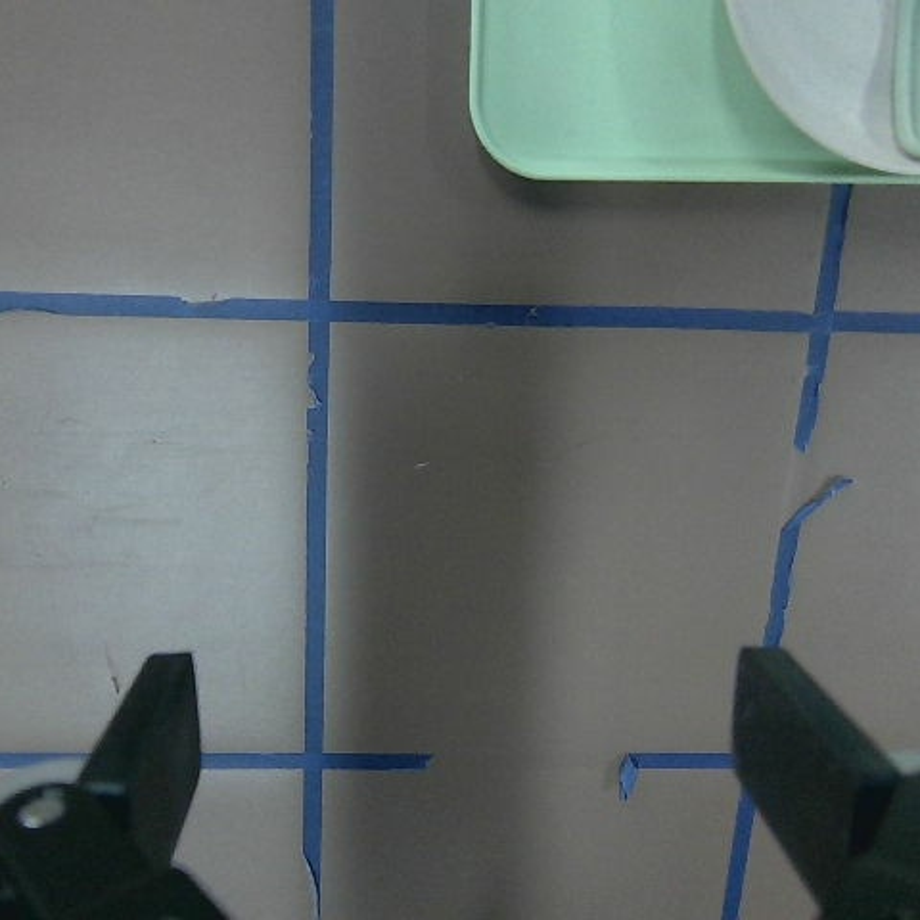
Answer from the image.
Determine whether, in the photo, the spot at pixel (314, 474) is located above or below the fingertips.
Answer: above
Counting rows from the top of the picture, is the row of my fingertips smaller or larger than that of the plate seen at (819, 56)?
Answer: larger
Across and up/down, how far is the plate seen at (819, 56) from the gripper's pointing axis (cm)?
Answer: 16.6 cm to the right, then 16.2 cm up
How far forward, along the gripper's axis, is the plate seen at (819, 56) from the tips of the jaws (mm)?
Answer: 274 mm
